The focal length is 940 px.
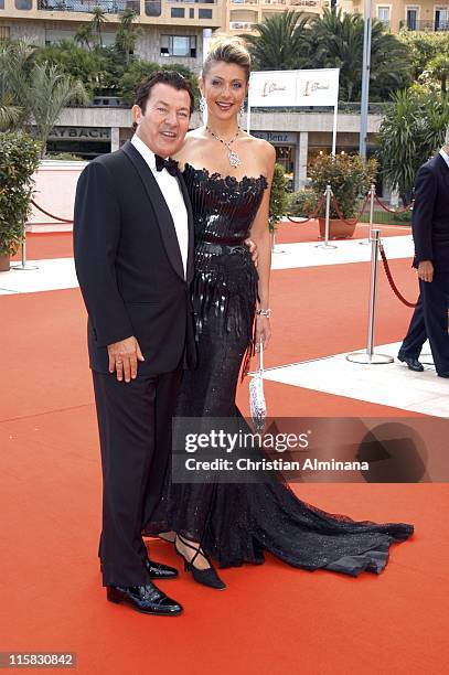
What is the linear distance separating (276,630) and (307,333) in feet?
18.0

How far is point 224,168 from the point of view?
11.6 ft

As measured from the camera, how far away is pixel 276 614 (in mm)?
3229

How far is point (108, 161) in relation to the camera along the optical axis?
303cm

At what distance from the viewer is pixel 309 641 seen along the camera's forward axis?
9.99 ft

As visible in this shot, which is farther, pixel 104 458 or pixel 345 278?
pixel 345 278

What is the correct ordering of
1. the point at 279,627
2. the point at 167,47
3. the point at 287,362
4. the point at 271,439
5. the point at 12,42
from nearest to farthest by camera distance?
the point at 279,627
the point at 271,439
the point at 287,362
the point at 12,42
the point at 167,47

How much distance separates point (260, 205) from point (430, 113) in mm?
19571

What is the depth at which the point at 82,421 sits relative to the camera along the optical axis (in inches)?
217

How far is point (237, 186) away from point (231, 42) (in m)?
0.54

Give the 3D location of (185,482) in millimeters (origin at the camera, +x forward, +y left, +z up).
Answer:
(3555, 146, -549)

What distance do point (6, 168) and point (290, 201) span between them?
961 cm

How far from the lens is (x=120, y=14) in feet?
151

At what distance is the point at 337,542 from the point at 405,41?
45726mm

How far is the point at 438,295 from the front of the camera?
6641mm

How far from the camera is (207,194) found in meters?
3.45

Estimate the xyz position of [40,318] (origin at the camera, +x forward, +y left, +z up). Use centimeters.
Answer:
(890, 175, 18)

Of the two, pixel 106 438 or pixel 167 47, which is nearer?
pixel 106 438

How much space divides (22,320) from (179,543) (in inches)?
218

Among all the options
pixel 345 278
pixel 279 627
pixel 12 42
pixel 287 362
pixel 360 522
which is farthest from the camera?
pixel 12 42

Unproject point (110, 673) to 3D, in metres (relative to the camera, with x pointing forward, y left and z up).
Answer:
(2.82, 0.34, -1.01)

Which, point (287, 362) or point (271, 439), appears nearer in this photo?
point (271, 439)

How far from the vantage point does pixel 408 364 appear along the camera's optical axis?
7.12m
